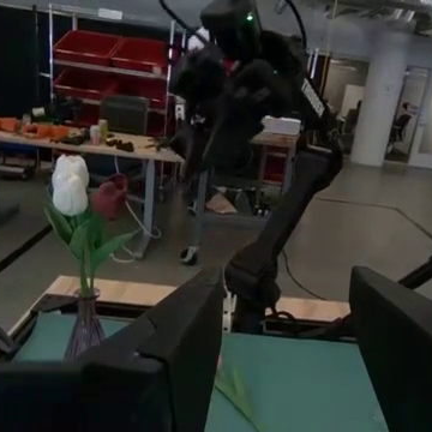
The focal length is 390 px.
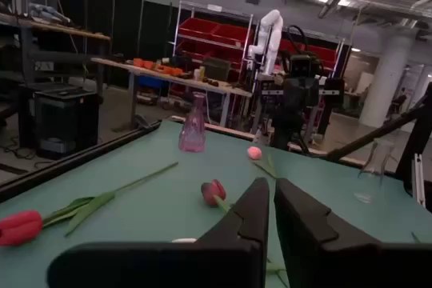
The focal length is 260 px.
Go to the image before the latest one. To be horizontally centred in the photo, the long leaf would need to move right.
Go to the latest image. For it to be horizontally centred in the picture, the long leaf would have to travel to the right.
